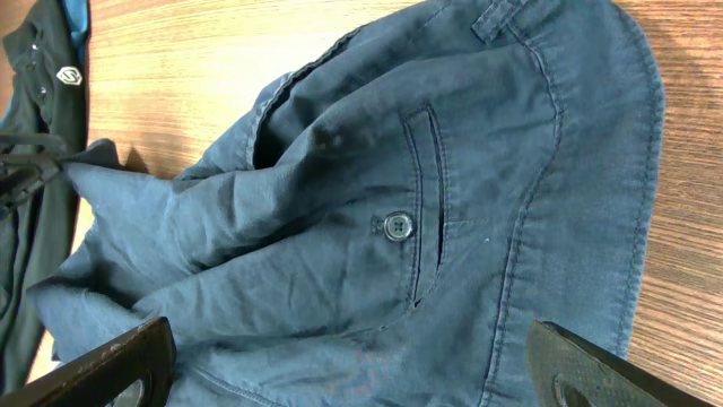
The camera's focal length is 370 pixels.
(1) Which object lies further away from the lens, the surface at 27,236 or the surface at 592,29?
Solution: surface at 27,236
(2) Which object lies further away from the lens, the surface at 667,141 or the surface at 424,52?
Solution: surface at 424,52
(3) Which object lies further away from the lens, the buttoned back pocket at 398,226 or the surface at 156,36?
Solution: surface at 156,36
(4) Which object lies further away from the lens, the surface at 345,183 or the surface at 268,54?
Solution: surface at 268,54
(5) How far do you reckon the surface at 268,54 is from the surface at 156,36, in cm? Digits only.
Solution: 16.6
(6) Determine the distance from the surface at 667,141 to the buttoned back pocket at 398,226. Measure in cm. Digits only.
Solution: 12.2
